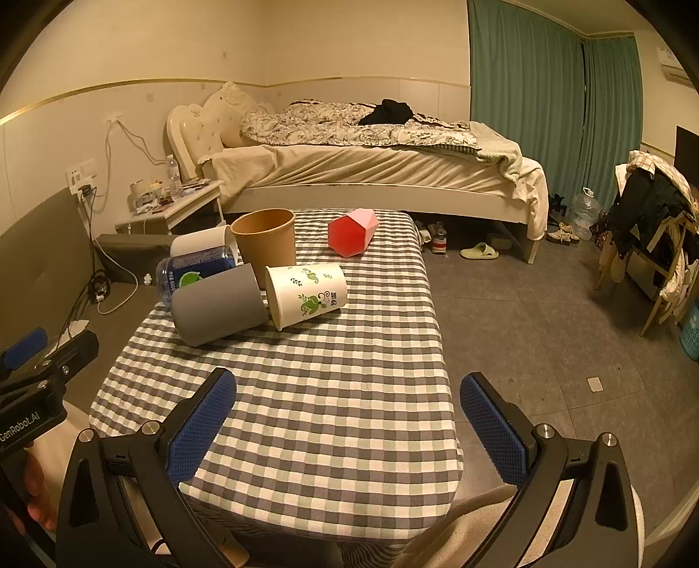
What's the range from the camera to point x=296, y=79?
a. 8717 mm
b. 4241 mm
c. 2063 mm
c. 2063 mm
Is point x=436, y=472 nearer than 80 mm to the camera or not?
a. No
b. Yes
a. No
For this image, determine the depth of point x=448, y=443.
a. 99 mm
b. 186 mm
b. 186 mm
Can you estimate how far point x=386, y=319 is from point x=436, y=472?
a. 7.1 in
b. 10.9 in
a. 7.1 in
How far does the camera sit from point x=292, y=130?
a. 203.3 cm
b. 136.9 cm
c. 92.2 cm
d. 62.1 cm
b. 136.9 cm
